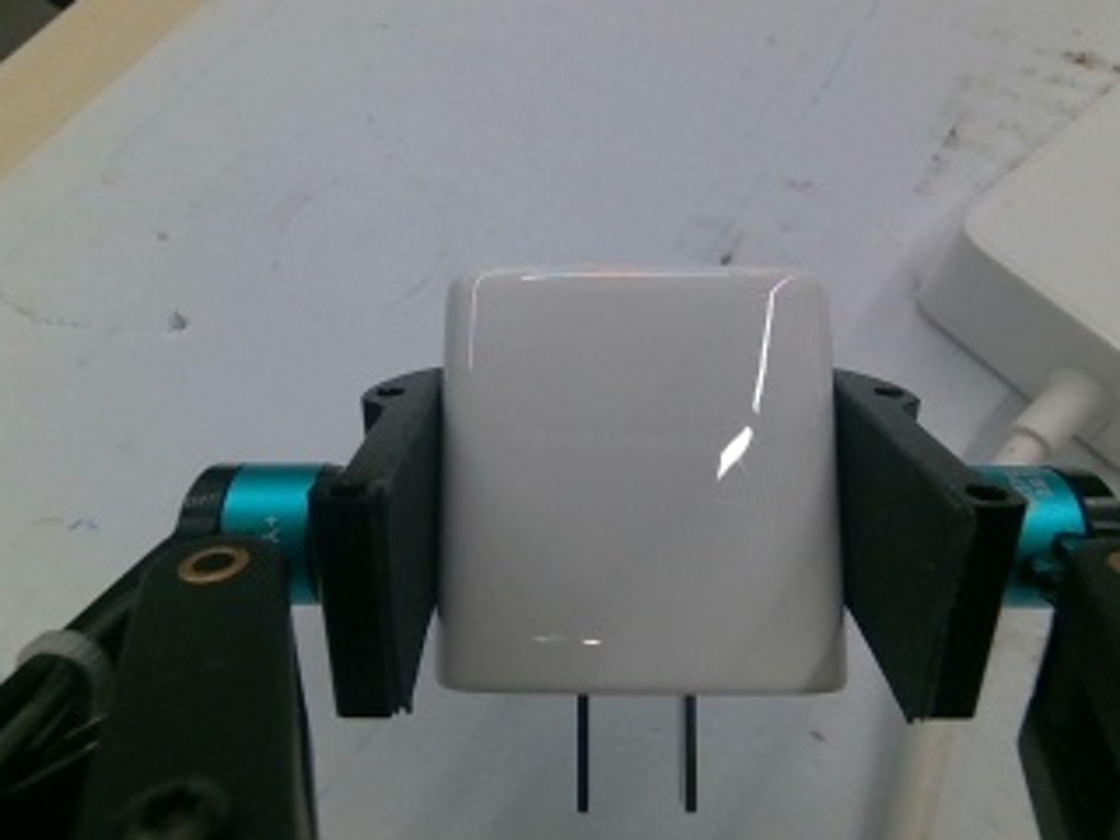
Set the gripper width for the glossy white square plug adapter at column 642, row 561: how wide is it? 41 mm
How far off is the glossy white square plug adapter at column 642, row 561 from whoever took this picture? 76 mm
